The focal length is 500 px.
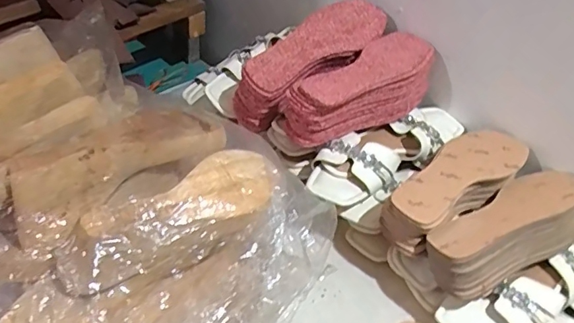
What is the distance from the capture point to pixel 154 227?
0.424 metres

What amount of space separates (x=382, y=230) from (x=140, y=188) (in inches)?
11.87

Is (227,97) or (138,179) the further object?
(227,97)

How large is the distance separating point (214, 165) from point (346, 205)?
0.706ft

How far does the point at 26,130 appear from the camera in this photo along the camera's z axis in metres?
0.489

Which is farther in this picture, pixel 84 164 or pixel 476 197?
pixel 476 197

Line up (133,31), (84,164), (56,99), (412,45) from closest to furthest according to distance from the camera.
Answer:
(84,164), (56,99), (412,45), (133,31)

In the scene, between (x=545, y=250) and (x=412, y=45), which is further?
(x=412, y=45)

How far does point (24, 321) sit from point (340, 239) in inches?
16.25

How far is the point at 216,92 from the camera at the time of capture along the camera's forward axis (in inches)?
29.62

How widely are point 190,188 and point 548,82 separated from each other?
55.5cm

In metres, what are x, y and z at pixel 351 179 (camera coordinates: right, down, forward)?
(0.087, 0.024, 0.665)

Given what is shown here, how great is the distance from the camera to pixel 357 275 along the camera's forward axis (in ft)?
2.192

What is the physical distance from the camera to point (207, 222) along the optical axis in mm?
443

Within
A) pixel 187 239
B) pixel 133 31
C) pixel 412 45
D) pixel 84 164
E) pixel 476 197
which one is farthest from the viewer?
pixel 133 31

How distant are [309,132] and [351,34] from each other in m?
0.193

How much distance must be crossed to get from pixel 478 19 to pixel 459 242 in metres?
0.325

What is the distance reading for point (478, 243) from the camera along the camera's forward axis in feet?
1.822

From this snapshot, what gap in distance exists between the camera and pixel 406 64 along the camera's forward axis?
0.687 metres

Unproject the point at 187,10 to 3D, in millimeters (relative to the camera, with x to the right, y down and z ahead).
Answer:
(-205, -309, 1016)

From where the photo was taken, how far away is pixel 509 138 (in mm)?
695

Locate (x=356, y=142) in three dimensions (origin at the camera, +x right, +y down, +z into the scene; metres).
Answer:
(0.097, -0.027, 0.691)

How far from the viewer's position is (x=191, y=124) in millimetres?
526
